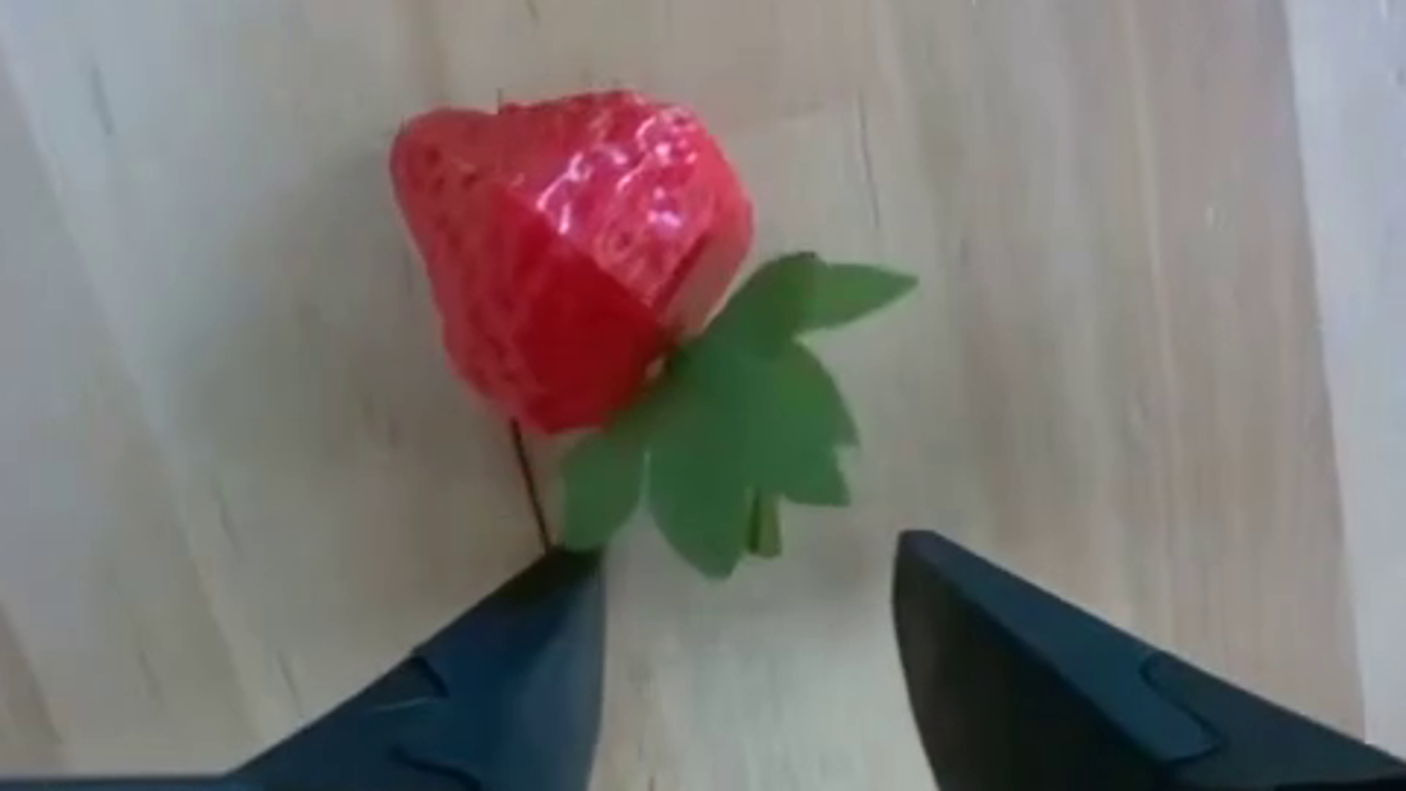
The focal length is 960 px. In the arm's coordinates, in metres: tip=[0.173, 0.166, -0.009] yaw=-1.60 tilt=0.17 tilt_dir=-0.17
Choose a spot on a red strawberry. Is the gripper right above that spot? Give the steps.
Red strawberry: pixel (572, 194)
Where the gripper would land: (767, 577)
Error right in the picture ≈ -0.020 m
Error up in the picture ≈ 0.042 m
Picture right, in the arm's axes = (cos(yaw), sin(yaw)) = (cos(-1.60), sin(-1.60)) = (-0.029, -1.000)
Picture up, in the arm's axes = (-sin(yaw), cos(yaw)) = (1.000, -0.029)
Move = error right × picture right + error up × picture up = -0.020 × (-0.029, -1.000) + 0.042 × (1.000, -0.029) = (0.043, 0.019) m
Target = tip + move = (0.173, 0.166) + (0.043, 0.019) = (0.216, 0.185) m
Length of the move = √(0.043² + 0.019²) = 0.047 m
Lined up (within 0.02 m)? 0.047 ≥ 0.02, so no
